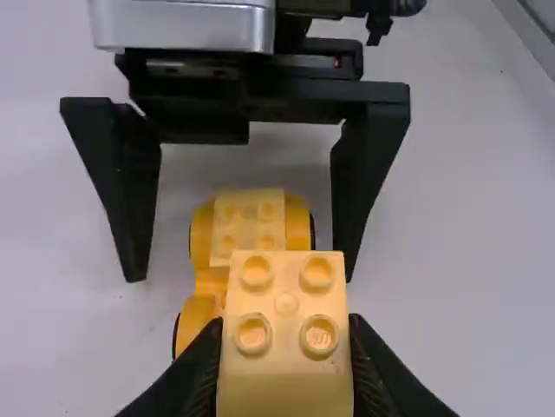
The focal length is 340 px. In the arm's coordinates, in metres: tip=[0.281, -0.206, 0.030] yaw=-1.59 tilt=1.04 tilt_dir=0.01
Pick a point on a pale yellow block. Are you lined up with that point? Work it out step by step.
Pale yellow block: at (286, 304)
Going straight down, the gripper lands at: (286, 334)
Error right in the image ≈ 0.001 m
Error up in the image ≈ 0.005 m
Image right, in the arm's axes = (cos(yaw), sin(yaw)) = (cos(-1.59), sin(-1.59)) = (-0.019, -1.000)
Image up, in the arm's axes = (-sin(yaw), cos(yaw)) = (1.000, -0.019)
Move = error right * image right + error up * image up = 0.001 * (-0.019, -1.000) + 0.005 * (1.000, -0.019) = (0.005, -0.001) m
New position = tip + move = (0.281, -0.206) + (0.005, -0.001) = (0.286, -0.207) m
Distance to move = sqrt(0.005^2 + (-0.001)^2) = 0.005 m
Lined up (within 0.02 m)? 0.005 < 0.02, so yes
